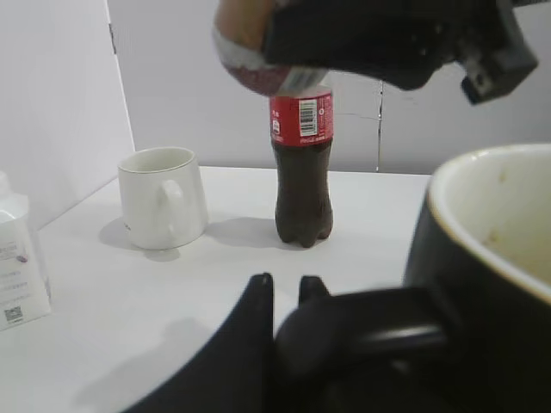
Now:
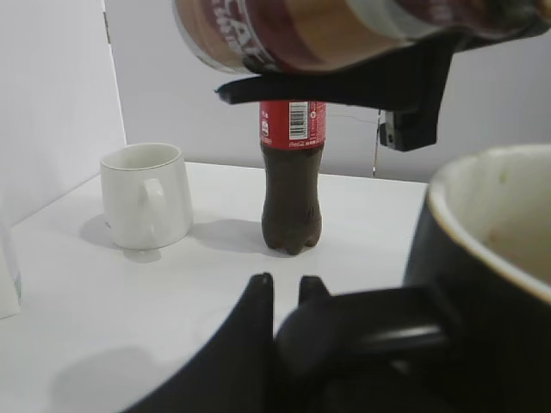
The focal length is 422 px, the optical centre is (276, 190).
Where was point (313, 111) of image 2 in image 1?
[322, 108]
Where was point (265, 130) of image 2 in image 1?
[276, 128]
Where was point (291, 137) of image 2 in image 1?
[301, 133]
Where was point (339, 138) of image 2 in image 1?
[344, 136]
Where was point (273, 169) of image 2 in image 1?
[284, 165]
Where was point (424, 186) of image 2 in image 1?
[427, 179]
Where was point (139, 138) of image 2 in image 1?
[149, 143]
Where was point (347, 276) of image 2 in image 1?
[360, 265]
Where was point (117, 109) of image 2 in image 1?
[127, 117]
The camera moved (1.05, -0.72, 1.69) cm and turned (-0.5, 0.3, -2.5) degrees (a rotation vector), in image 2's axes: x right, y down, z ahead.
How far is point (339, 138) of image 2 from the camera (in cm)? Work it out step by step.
Match in image 1: (344, 136)
Lens distortion: small
Without the rotation = (344, 136) rotated by (0.5, -0.3, 2.5) degrees = (344, 135)
Disparity in x = 344 − 339 = 5 px, too small to triangulate
Depth by eye ≈ 64.7 cm
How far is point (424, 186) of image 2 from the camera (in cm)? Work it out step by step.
Match in image 1: (427, 179)
Lens distortion: small
Without the rotation = (427, 179) rotated by (0.5, -0.3, 2.5) degrees = (425, 182)
Disparity in y = 182 − 186 = -4 px, too small to triangulate
Depth by eye ≈ 58.5 cm
